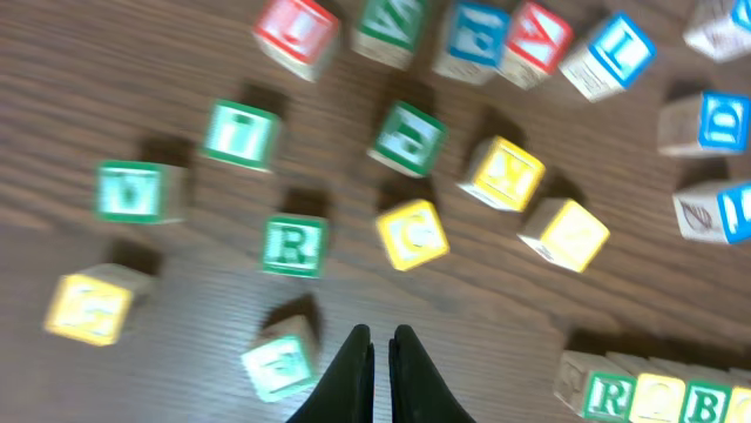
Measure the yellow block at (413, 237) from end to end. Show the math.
Actual span: about 3.2 cm
Endpoints: (401, 206), (423, 262)
Apparent span = sqrt((423 - 401)^2 + (262 - 206)^2) = 60 px
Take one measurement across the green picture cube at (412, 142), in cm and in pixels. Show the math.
Actual span: about 3.2 cm
Endpoints: (383, 127), (437, 156)
Apparent span = sqrt((437 - 383)^2 + (156 - 127)^2) = 61 px
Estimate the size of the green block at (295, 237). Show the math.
Actual span: about 3.1 cm
Endpoints: (291, 275), (298, 215)
Apparent span = sqrt((298 - 291)^2 + (275 - 215)^2) = 60 px
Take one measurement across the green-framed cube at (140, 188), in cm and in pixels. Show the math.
Actual span: about 3.0 cm
Endpoints: (139, 222), (142, 162)
Apparent span = sqrt((142 - 139)^2 + (222 - 162)^2) = 60 px
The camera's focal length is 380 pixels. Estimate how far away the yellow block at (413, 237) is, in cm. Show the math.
Distance = focal length * actual span / apparent span = 380 * 3.2 / 60 = 20.3 cm
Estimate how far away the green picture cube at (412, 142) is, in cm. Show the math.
Distance = focal length * actual span / apparent span = 380 * 3.2 / 61 = 19.9 cm
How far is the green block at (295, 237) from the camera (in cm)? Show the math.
Distance = focal length * actual span / apparent span = 380 * 3.1 / 60 = 19.6 cm
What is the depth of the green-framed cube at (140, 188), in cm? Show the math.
Distance = focal length * actual span / apparent span = 380 * 3.0 / 60 = 19.0 cm
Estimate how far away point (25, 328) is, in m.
0.213
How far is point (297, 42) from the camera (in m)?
0.192
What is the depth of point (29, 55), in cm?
20.7
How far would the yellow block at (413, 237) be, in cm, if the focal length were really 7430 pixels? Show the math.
Distance = focal length * actual span / apparent span = 7430 * 3.2 / 60 = 396.3 cm
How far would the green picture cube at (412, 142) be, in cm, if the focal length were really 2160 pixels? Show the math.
Distance = focal length * actual span / apparent span = 2160 * 3.2 / 61 = 113.3 cm
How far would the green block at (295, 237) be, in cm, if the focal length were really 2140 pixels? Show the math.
Distance = focal length * actual span / apparent span = 2140 * 3.1 / 60 = 110.6 cm
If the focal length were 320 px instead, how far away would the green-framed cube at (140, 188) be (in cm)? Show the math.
Distance = focal length * actual span / apparent span = 320 * 3.0 / 60 = 16.0 cm
